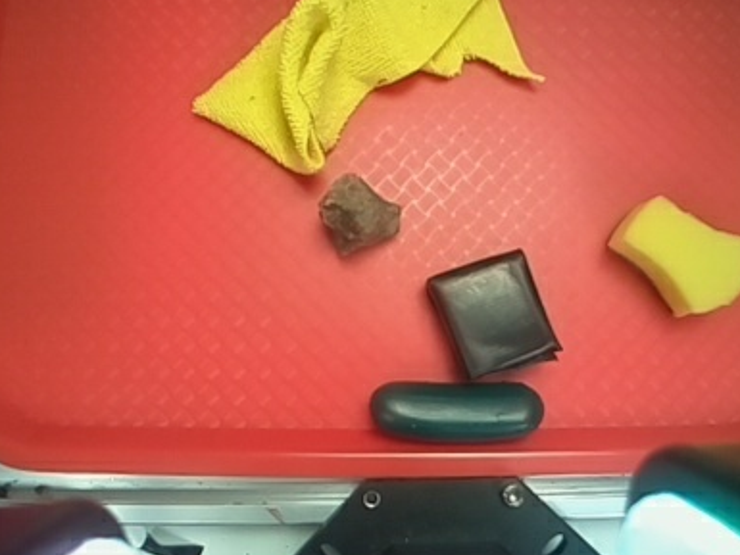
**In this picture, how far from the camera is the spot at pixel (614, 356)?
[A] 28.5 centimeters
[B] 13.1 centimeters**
A

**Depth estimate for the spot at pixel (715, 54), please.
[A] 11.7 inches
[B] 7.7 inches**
A

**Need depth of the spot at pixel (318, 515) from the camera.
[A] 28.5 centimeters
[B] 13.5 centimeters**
A

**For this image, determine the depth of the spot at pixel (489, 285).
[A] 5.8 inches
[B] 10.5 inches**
B

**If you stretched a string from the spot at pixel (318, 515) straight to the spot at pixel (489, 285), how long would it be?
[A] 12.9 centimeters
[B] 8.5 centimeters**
A

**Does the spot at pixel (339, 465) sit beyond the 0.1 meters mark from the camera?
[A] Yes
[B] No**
A

